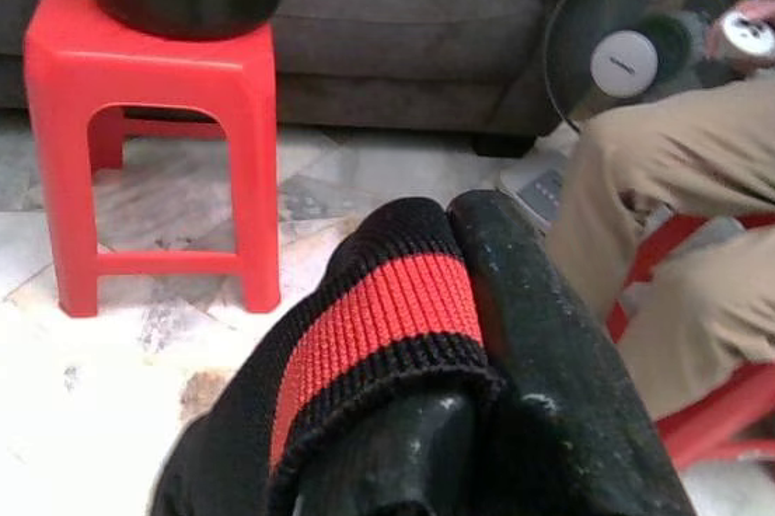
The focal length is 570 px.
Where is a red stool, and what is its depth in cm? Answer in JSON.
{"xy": [93, 68], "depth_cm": 59.0}
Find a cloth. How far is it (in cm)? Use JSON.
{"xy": [722, 152], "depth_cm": 68.1}
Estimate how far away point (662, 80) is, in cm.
90.4
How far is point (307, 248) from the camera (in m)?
1.047
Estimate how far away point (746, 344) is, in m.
0.616
